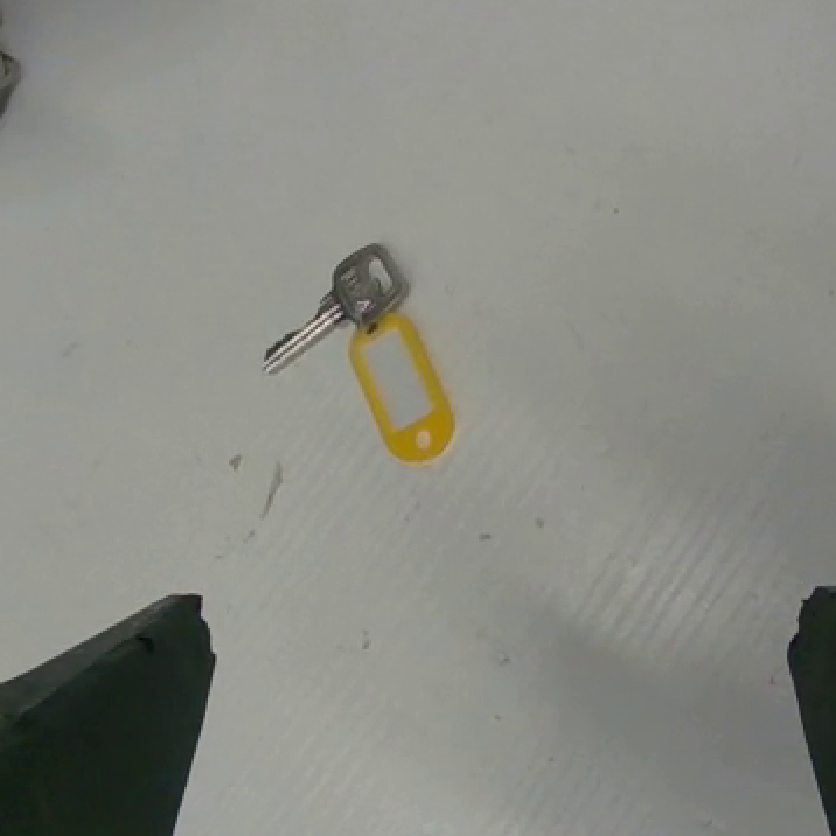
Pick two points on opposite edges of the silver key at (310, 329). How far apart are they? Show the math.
Actual size ≈ 5.2 cm
Opposite edges: (263, 366), (394, 265)
Size in pixels = sqrt((394 - 263)^2 + (366 - 265)^2) = 165 px
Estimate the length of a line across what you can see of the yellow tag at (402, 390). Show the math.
Actual size ≈ 4.5 cm
Opposite edges: (374, 326), (432, 456)
Size in pixels = sqrt((432 - 374)^2 + (456 - 326)^2) = 142 px
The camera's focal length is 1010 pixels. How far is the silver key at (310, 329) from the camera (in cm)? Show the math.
Depth = focal length * actual size / size in pixels = 1010 * 5.2 / 165 = 31.8 cm
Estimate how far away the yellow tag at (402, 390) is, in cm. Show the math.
Depth = focal length * actual size / size in pixels = 1010 * 4.5 / 142 = 32.0 cm
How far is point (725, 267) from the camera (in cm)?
28.2
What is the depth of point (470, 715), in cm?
28.5
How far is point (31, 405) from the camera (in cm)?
34.4
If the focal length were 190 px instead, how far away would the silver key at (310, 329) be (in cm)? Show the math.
Depth = focal length * actual size / size in pixels = 190 * 5.2 / 165 = 6.0 cm
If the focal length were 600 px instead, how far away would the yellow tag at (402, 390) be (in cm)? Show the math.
Depth = focal length * actual size / size in pixels = 600 * 4.5 / 142 = 19.0 cm
